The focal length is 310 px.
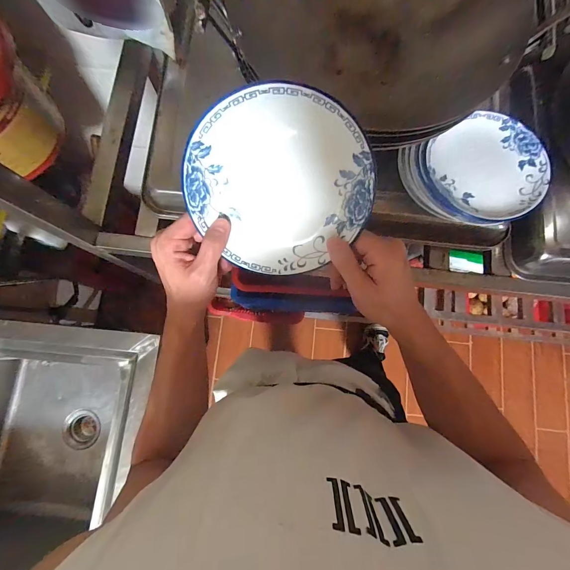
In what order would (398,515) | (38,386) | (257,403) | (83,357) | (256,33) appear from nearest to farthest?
(398,515), (257,403), (256,33), (83,357), (38,386)

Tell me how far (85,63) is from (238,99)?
2.254 feet

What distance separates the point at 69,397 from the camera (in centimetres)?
90.7

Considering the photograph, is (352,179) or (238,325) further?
(238,325)

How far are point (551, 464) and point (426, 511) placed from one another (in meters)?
1.65

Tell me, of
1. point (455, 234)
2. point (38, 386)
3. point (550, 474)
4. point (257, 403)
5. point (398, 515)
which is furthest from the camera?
point (550, 474)

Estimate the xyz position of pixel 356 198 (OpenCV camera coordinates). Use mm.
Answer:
(64, -78, 275)

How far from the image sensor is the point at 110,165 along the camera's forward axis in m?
0.51

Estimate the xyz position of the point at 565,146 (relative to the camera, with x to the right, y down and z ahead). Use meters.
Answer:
(0.432, -0.212, 0.470)

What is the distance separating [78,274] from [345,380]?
1.11 meters

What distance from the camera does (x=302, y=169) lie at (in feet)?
0.91

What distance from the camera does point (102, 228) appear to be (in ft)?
1.63

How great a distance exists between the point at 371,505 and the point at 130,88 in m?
0.68

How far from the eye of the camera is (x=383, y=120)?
444 millimetres

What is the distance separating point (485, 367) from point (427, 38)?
4.683 feet

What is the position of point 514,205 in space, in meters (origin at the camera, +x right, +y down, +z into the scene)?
(0.293, -0.102, 0.389)

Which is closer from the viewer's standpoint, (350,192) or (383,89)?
(350,192)

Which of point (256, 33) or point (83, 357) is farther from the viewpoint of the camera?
point (83, 357)

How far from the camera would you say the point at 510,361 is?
1.36 meters

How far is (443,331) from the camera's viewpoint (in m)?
1.40

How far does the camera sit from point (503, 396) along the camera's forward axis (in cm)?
138.0

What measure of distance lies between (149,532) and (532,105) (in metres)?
0.73

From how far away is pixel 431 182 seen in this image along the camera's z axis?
1.299 ft
